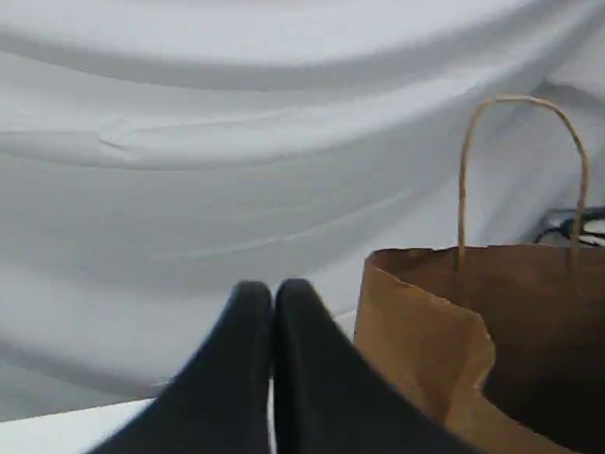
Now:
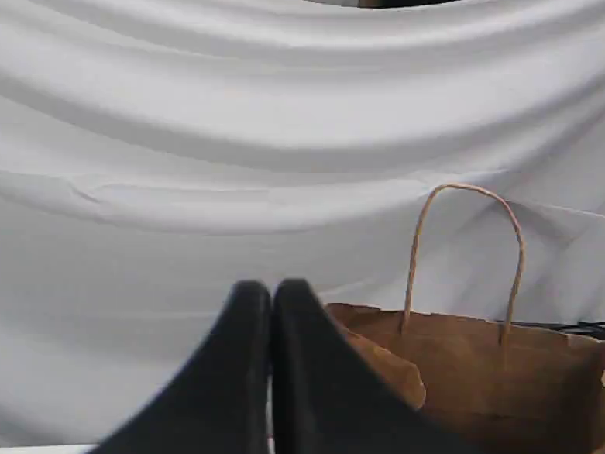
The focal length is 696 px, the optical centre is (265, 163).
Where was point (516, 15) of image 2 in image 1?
out of view
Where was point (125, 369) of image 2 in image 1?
[181, 306]
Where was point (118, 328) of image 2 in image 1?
[167, 269]
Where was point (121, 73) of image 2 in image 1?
[126, 12]
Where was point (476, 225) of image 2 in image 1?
[520, 114]
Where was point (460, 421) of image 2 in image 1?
[532, 353]
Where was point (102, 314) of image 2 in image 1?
[149, 258]
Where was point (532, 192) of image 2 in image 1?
[578, 70]
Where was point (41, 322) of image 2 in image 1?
[91, 274]
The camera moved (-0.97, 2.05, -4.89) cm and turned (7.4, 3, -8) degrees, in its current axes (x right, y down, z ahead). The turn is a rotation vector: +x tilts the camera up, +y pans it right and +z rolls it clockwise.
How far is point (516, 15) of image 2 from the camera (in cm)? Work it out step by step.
Same point in image 1: out of view, so can't triangulate
Depth by eye ≈ 125.3 cm
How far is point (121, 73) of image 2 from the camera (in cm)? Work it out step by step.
Same point in image 1: (126, 12)
Lens distortion: small
Corrected for the turn = (126, 12) rotated by (-7.4, -3, 8) degrees = (107, 83)
Shift in x = 107 - 121 = -14 px
Pixels from centre = 107 - 265 = -158 px
Depth = (focal length · move right - pixels from centre · move ahead) / shift = (696 · (-0.97) - (-158) · (-4.89)) / (-14) = (-675.12 - 772.62) / (-14) = -1447.74 / (-14) = 103.4 cm
